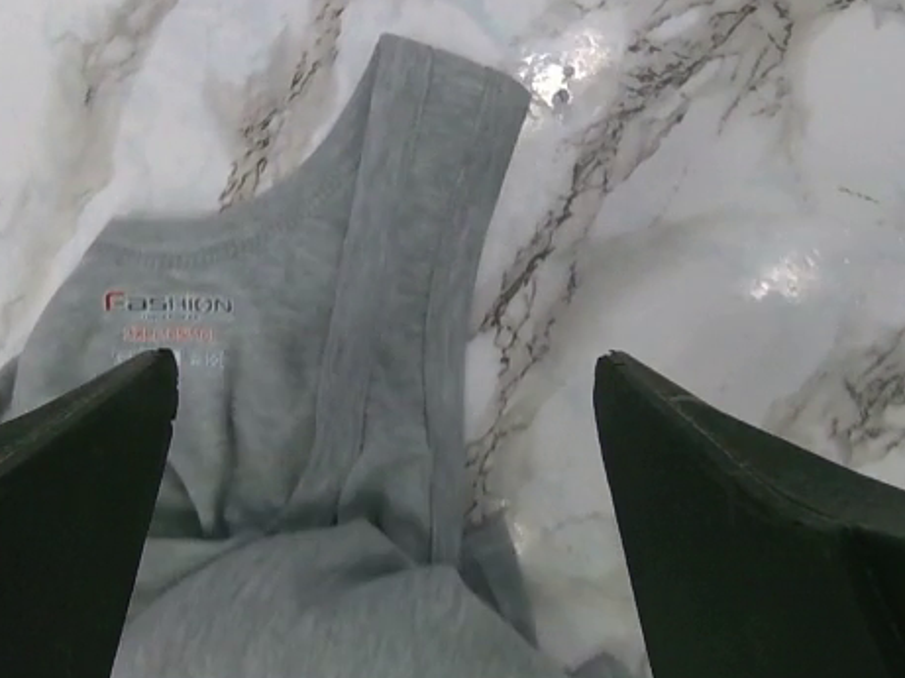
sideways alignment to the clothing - left: 2.3cm
